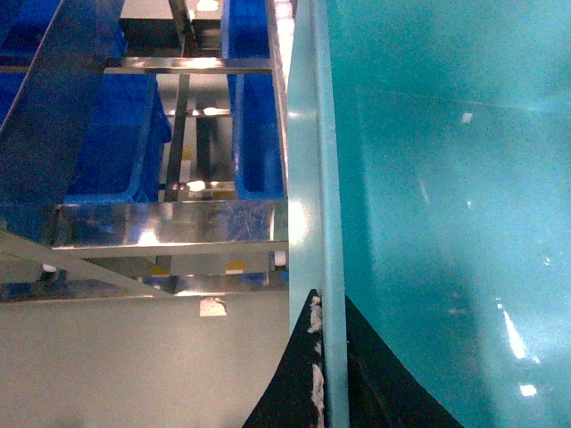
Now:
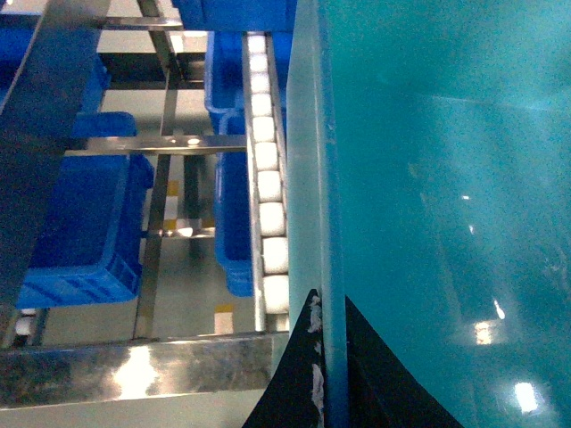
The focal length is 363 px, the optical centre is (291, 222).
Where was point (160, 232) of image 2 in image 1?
[176, 187]
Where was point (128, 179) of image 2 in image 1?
[150, 125]
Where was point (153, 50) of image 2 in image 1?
[170, 16]
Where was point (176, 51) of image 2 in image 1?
[191, 17]
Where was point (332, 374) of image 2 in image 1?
on the gripper
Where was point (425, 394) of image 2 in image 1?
on the gripper
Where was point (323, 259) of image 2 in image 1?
moved
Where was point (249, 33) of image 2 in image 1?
out of view
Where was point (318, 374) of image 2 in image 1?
on the gripper
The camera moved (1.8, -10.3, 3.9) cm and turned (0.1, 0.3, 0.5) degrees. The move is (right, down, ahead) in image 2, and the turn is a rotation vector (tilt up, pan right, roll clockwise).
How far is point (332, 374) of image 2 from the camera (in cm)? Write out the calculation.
Match in image 1: it moves with the camera, so can't triangulate
Estimated depth ≈ 7.2 cm
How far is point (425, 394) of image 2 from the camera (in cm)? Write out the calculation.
Match in image 1: it moves with the camera, so can't triangulate
Estimated depth ≈ 6.4 cm
